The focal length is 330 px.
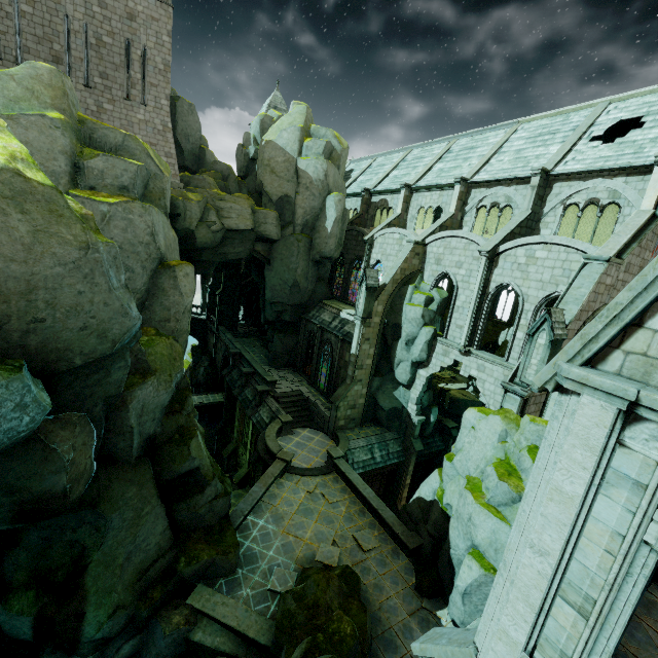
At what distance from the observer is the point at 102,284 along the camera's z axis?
837cm

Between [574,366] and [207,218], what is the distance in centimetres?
2592

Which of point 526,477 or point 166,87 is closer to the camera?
point 526,477

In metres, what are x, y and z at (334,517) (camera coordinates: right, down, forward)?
(0.31, 10.26, 17.89)

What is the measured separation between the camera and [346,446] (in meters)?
23.3

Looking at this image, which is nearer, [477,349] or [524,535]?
[524,535]

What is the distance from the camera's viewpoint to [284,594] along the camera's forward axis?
1240 centimetres

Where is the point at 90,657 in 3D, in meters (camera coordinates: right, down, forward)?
(-8.06, 11.12, 11.14)

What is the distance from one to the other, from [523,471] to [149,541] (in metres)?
14.6

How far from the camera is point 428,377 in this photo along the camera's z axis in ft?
79.9

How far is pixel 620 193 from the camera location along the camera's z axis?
58.0 ft

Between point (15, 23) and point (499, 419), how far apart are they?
111ft

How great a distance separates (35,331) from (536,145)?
2977 cm

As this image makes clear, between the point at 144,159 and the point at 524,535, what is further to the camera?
the point at 144,159

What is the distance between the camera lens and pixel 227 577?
13844mm

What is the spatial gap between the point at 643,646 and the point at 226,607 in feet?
41.6

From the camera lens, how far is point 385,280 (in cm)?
2405

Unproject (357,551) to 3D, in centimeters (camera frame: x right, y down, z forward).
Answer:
(138, 1089, 1609)

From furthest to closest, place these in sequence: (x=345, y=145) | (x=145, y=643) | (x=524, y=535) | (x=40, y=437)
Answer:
(x=345, y=145) → (x=145, y=643) → (x=40, y=437) → (x=524, y=535)

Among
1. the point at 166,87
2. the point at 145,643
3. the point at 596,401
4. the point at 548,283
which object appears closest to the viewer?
the point at 596,401

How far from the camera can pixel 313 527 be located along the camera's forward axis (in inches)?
667

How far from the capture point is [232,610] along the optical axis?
12586mm

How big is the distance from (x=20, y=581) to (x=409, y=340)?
22.1 m
